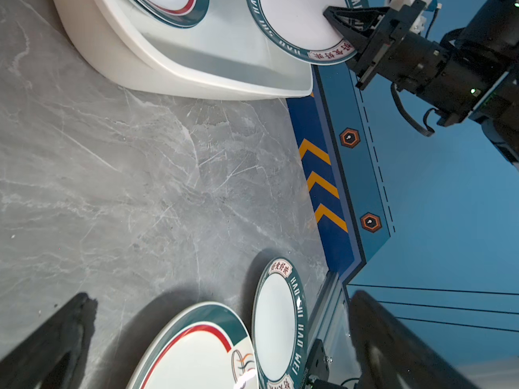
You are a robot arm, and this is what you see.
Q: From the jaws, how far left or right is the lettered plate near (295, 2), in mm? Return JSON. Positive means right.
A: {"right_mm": 106}
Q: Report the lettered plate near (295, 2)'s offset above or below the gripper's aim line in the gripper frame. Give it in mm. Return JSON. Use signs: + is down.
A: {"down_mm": -101}
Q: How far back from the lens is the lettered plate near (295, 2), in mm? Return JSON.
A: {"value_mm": 361}
